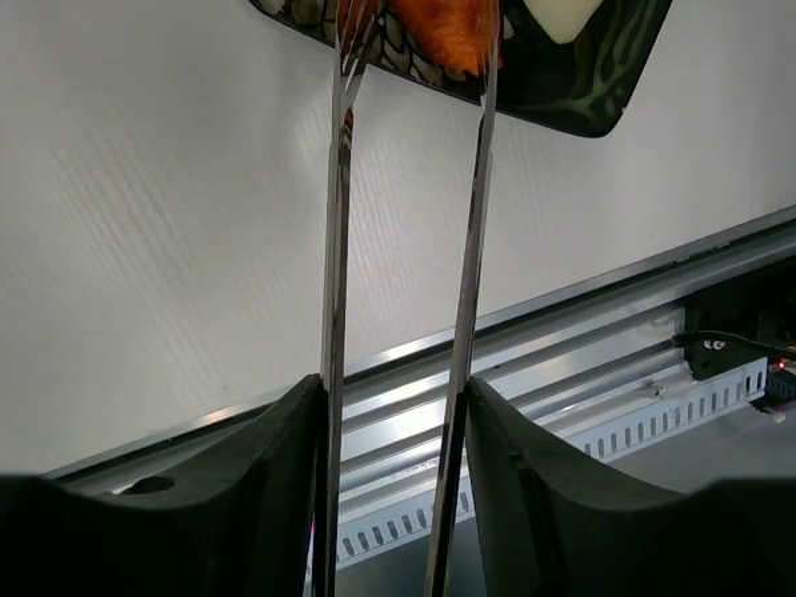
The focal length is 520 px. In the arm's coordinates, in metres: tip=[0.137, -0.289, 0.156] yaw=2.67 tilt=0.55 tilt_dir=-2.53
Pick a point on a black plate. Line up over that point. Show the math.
Black plate: pixel (575, 87)
Where the gripper would land: (325, 261)
Offset right in the picture ≈ 0.125 m
Offset up in the picture ≈ 0.087 m
Picture right, in the arm's axes = (cos(yaw), sin(yaw)) = (cos(2.67), sin(2.67)) = (-0.891, 0.454)
Picture up, in the arm's axes = (-sin(yaw), cos(yaw)) = (-0.454, -0.891)
Move = offset right × picture right + offset up × picture up = 0.125 × (-0.891, 0.454) + 0.087 × (-0.454, -0.891) = (-0.151, -0.021) m
Goal = tip + move = (0.137, -0.289) + (-0.151, -0.021) = (-0.014, -0.310) m
Length of the move = √((-0.151)² + (-0.021)²) = 0.152 m
Lined up to begin with (within 0.02 m)? 0.152 ≥ 0.02, so no
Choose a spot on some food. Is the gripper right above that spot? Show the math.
Food: pixel (566, 27)
Where the gripper would land: (325, 261)
Offset right in the picture ≈ 0.106 m
Offset up in the picture ≈ 0.111 m
Picture right, in the arm's axes = (cos(yaw), sin(yaw)) = (cos(2.67), sin(2.67)) = (-0.891, 0.454)
Picture up, in the arm's axes = (-sin(yaw), cos(yaw)) = (-0.454, -0.891)
Move = offset right × picture right + offset up × picture up = 0.106 × (-0.891, 0.454) + 0.111 × (-0.454, -0.891) = (-0.145, -0.051) m
Goal = tip + move = (0.137, -0.289) + (-0.145, -0.051) = (-0.008, -0.340) m
Length of the move = √((-0.145)² + (-0.051)²) = 0.154 m
Lined up (within 0.02 m)? 0.154 ≥ 0.02, so no
